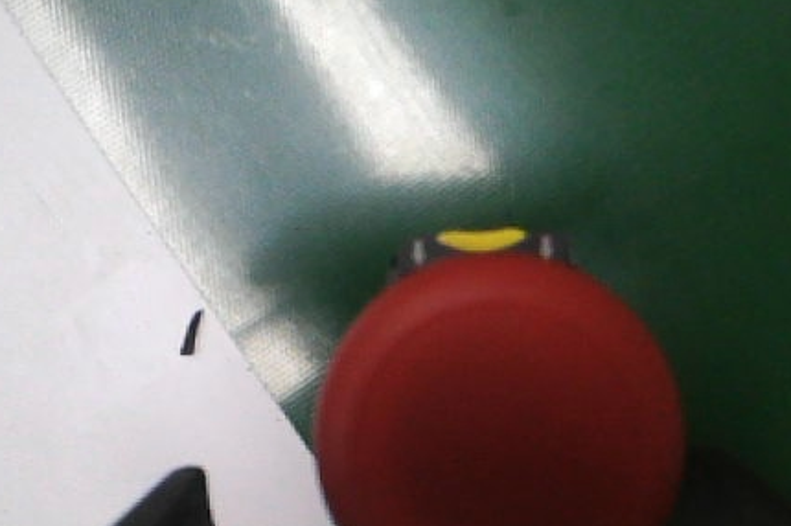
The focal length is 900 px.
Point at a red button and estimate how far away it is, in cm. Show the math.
Position in the image: (501, 423)
Edge pixels: (317, 440), (683, 440)
Apparent size = 683 − 317 = 366 px
Physical size ≈ 4.5 cm
Distance from the camera = focal length × physical size / apparent size = 900 × 4.5 / 366 = 11.1 cm
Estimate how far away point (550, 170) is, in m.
0.16
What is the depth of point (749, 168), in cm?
16.2
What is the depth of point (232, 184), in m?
0.16
